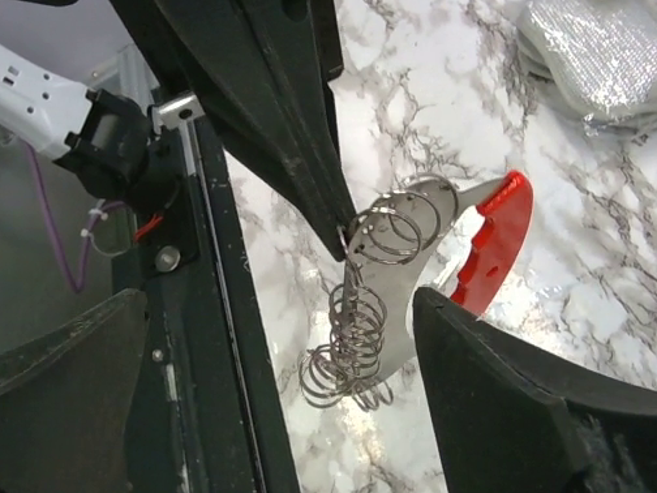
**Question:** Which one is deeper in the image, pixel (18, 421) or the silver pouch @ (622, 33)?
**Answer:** The silver pouch @ (622, 33).

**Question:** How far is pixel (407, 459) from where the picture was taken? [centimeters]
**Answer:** Approx. 39.0 cm.

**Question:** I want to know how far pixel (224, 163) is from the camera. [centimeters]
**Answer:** Approx. 57.3 cm.

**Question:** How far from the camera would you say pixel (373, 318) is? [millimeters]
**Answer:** Approx. 174 mm.

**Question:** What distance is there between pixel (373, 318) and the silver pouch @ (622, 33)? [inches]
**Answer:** Approx. 14.0 in.

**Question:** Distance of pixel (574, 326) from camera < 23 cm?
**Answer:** No.

